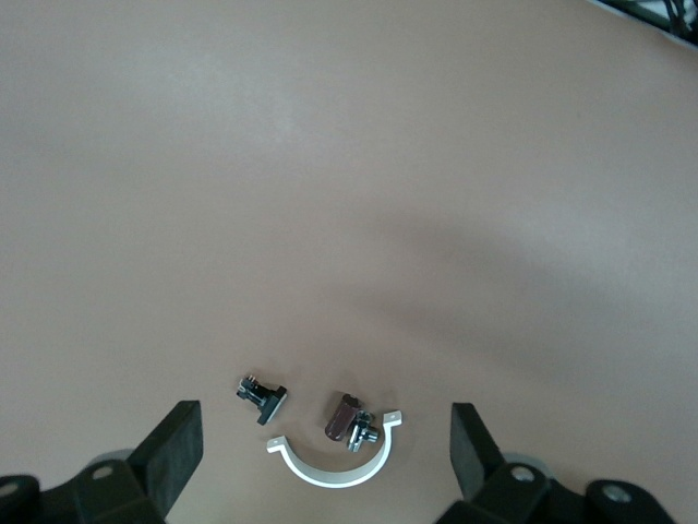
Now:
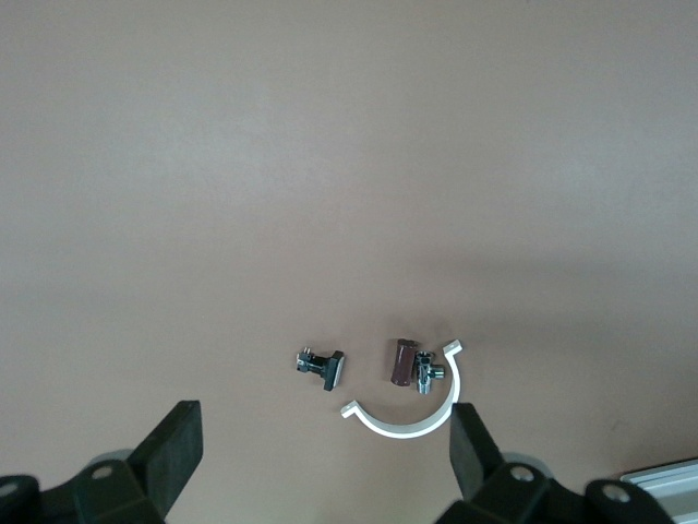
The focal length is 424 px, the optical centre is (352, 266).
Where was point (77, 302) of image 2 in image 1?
[23, 260]
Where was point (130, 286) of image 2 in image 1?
[86, 261]
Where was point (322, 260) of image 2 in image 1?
[293, 297]
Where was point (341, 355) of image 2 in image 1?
[284, 392]
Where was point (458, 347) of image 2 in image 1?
[398, 421]
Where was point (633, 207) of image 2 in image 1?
[602, 340]
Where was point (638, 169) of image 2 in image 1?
[620, 307]
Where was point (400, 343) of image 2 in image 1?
[345, 399]
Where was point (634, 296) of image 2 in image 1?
[574, 419]
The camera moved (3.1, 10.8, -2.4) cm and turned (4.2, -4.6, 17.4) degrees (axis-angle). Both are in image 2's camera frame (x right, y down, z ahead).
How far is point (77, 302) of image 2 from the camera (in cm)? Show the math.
In image 1: (23, 260)
Lens distortion: small
Without the rotation = (23, 260) rotated by (-4.2, 4.6, -17.4) degrees = (88, 379)
Parallax in y = 379 - 302 = 77 px
Pixels from centre = 379 - 266 = 113 px
Depth = (focal length * move down - pixels from centre * move ahead) / parallax = (424 * 10.8 - 113 * (-2.4)) / 77 = (4579.2 - (-271.2)) / 77 = 4850.4 / 77 = 63.0 cm
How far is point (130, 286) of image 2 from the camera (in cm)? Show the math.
In image 1: (86, 261)
Lens distortion: small
Without the rotation = (86, 261) rotated by (-4.2, 4.6, -17.4) degrees = (144, 363)
Parallax in y = 363 - 286 = 77 px
Pixels from centre = 363 - 266 = 97 px
Depth = (focal length * move down - pixels from centre * move ahead) / parallax = (424 * 10.8 - 97 * (-2.4)) / 77 = (4579.2 - (-232.8)) / 77 = 4812 / 77 = 62.5 cm
